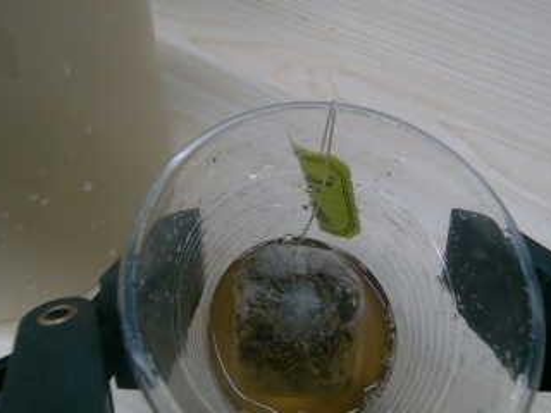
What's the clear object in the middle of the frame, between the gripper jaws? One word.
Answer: Cup
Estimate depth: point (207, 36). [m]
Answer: 0.232 meters.
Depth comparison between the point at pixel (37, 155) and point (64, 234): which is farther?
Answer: Point (64, 234).
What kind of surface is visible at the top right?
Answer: It's a pale, wood-grain surface.
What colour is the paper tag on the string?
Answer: The tag is yellow-green.
